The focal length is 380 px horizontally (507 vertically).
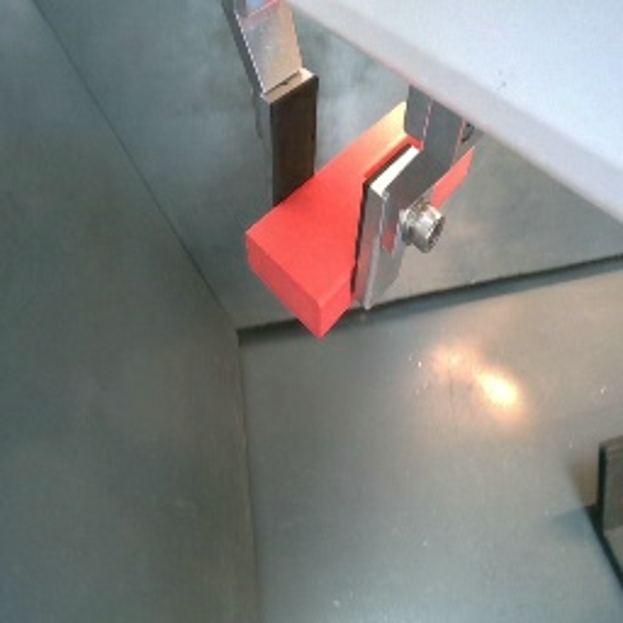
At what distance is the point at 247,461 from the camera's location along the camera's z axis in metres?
0.245

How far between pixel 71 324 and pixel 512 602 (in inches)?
10.06

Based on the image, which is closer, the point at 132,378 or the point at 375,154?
the point at 375,154

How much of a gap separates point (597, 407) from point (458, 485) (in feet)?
0.390

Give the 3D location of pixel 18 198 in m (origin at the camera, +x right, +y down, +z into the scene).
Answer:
(-0.136, -0.041, 0.179)

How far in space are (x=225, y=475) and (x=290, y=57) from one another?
0.546 feet

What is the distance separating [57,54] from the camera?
23.8 centimetres

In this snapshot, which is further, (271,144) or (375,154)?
(375,154)

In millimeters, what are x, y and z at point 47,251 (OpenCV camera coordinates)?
(-123, -22, 181)

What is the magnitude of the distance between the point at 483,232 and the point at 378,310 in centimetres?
9.7

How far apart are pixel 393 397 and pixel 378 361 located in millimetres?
24

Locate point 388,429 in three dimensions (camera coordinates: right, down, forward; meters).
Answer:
(0.057, 0.058, 0.257)

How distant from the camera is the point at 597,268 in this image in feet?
1.091

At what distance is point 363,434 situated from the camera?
255 millimetres

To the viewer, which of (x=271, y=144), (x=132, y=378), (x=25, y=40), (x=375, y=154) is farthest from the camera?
(x=25, y=40)

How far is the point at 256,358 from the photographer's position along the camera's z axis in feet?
0.923

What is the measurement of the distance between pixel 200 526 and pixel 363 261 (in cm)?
13.8

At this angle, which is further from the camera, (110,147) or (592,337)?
(592,337)

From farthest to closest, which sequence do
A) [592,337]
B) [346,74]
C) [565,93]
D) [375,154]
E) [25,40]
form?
[592,337]
[346,74]
[25,40]
[375,154]
[565,93]

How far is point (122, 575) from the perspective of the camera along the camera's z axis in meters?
0.153

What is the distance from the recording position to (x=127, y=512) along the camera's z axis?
165mm

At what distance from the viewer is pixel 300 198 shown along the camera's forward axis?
148mm

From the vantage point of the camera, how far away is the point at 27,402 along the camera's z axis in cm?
14.9
